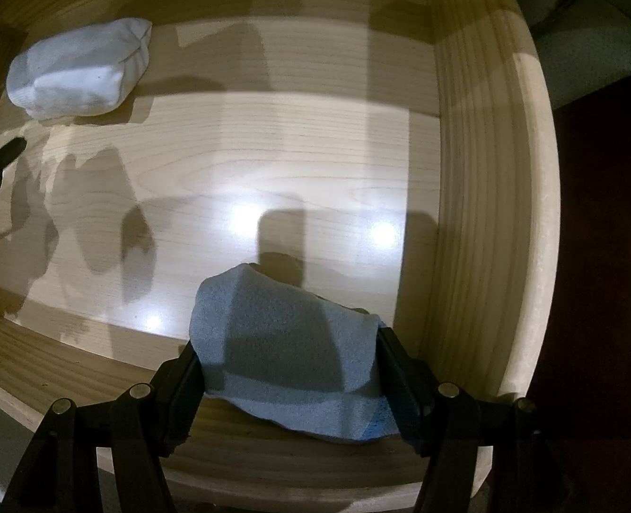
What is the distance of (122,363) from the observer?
142 mm

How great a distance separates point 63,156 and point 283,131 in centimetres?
15.3

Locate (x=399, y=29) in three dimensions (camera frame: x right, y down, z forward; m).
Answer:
(0.058, -0.145, 0.139)

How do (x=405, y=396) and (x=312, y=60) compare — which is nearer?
(x=405, y=396)

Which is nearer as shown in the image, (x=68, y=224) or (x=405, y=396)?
(x=405, y=396)

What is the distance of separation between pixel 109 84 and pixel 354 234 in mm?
159

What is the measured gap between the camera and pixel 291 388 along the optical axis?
0.313 ft

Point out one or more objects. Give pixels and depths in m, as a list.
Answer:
- blue underwear [286,353]: 0.095 m
- drawer [485,173]: 0.117 m

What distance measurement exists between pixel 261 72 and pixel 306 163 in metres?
0.061

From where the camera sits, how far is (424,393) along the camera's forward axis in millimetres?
77

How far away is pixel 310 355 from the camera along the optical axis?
0.096 metres

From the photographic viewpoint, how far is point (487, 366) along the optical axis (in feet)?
0.319

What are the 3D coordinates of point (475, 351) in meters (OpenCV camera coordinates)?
(0.070, 0.041, 0.108)

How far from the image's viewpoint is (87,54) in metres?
0.085

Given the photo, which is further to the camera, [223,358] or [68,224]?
[68,224]

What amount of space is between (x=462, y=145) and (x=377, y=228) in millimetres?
65

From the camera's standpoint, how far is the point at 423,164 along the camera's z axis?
0.145 metres

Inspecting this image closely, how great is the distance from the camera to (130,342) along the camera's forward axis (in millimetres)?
143
